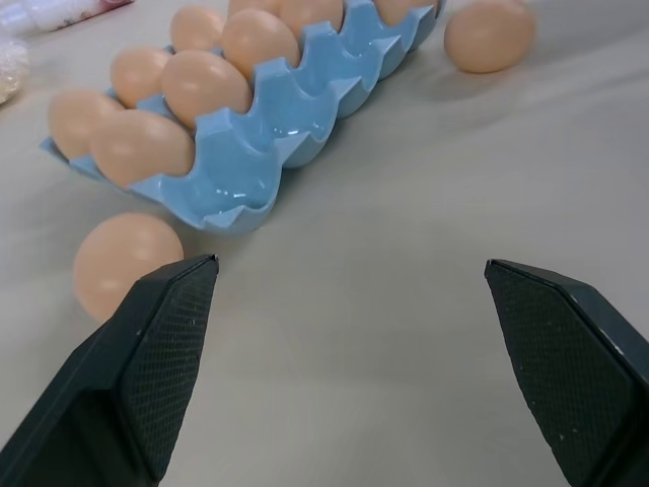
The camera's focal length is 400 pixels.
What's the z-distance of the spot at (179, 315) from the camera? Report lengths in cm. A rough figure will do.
8
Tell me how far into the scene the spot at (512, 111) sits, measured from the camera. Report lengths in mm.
214
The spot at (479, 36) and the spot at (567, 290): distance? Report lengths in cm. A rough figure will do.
21
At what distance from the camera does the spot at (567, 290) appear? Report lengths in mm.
73
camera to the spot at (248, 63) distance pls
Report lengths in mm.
220
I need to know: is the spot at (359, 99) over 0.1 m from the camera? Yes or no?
yes
